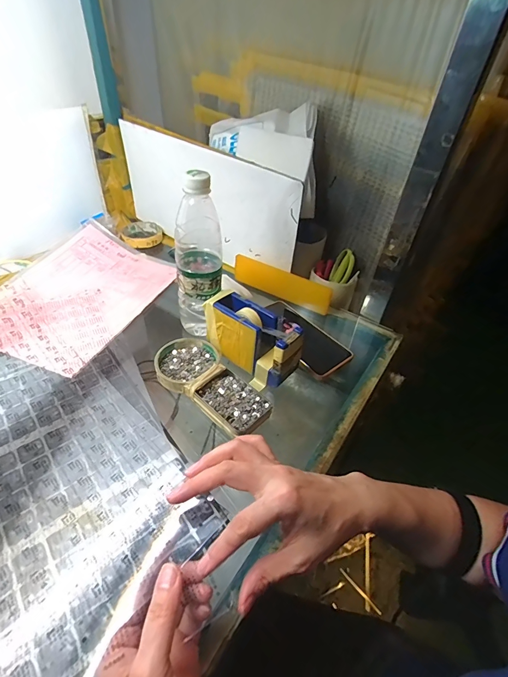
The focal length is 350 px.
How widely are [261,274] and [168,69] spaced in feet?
1.781

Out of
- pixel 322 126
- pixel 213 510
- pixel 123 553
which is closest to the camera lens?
pixel 123 553

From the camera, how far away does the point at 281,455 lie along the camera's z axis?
1.951ft

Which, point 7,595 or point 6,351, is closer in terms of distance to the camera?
point 7,595

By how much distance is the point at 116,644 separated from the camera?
0.747 ft

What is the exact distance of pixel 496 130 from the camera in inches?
18.22

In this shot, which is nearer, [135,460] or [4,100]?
[135,460]

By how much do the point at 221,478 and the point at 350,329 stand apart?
40.1 centimetres

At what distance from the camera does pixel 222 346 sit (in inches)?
19.24

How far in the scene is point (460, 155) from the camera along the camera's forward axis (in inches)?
18.30

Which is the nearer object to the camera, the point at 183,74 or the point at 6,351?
the point at 6,351

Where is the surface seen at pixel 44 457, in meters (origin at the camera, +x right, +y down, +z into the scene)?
(-0.224, 0.128, 0.371)

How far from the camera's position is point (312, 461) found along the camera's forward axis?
0.393m

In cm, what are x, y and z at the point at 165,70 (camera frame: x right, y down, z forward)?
(-19.8, -60.3, 77.8)

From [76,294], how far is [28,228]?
187 mm

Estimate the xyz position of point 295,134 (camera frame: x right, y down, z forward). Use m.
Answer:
(0.070, -0.345, 0.584)

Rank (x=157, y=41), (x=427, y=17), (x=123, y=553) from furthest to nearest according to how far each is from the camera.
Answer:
1. (x=157, y=41)
2. (x=427, y=17)
3. (x=123, y=553)

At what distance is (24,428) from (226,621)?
296 millimetres

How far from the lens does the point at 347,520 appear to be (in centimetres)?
27.2

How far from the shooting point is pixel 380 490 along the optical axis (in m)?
0.303

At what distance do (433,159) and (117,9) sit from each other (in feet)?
2.625

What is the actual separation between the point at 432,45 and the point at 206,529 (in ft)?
2.068

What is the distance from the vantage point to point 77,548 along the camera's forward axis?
290 mm
